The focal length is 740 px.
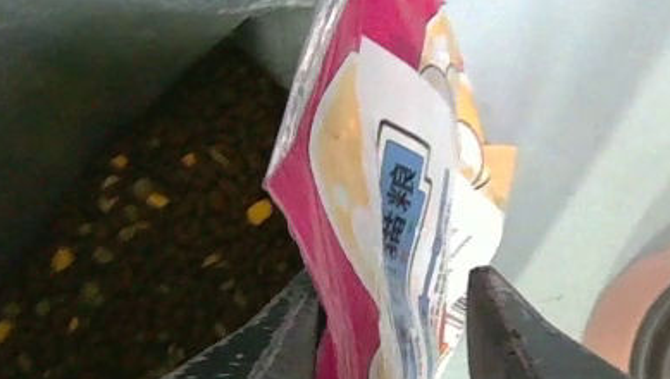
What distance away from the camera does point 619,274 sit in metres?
0.405

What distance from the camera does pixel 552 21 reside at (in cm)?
45.1

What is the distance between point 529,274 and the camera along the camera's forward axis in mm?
420

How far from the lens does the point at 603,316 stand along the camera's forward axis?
392 millimetres

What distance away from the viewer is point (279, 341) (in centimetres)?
10.4

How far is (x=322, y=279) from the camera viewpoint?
0.408ft

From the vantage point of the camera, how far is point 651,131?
0.424 metres

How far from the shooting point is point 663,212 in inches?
16.26
